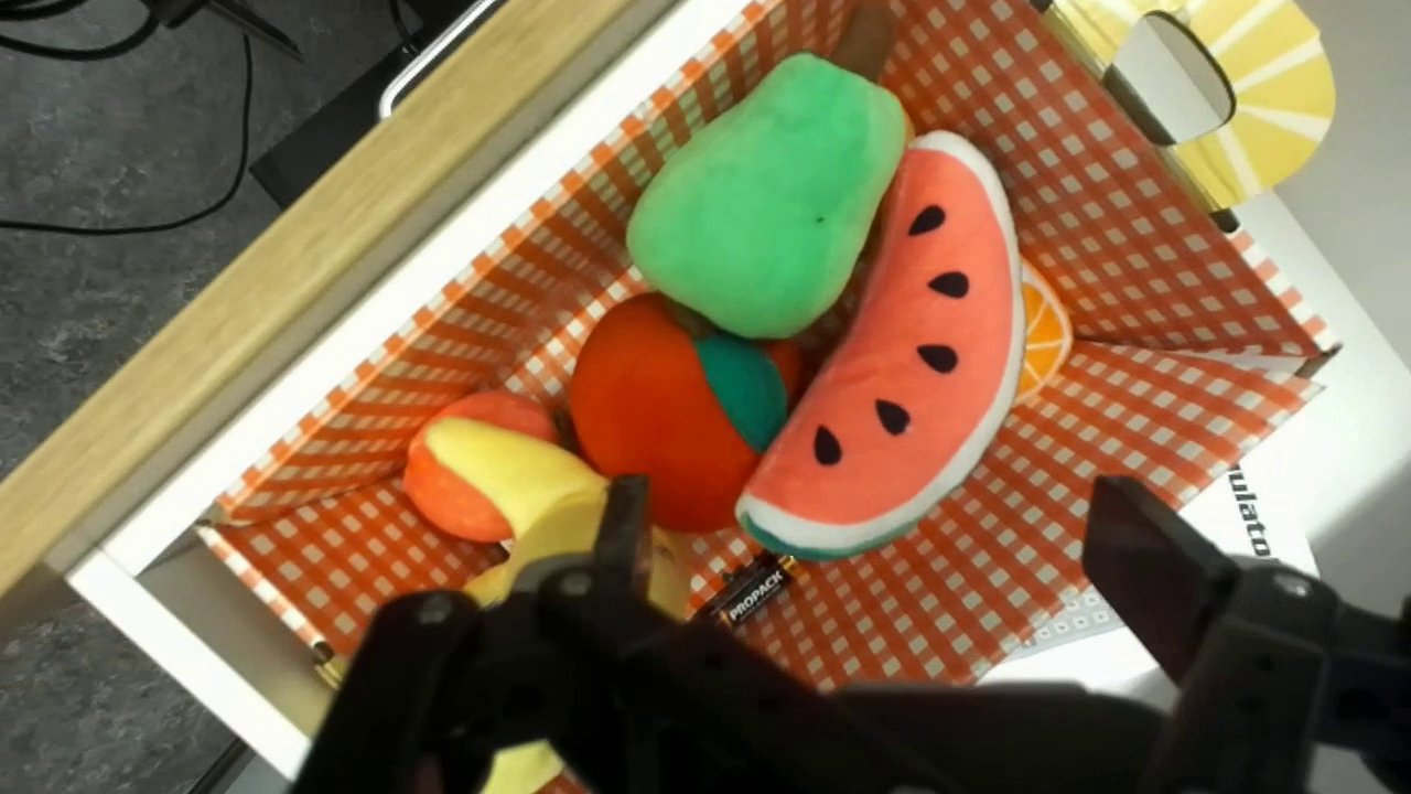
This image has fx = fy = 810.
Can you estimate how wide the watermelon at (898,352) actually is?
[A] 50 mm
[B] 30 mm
A
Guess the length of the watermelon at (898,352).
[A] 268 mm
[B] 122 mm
B
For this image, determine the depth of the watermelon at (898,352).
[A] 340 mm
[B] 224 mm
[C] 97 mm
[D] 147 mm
B
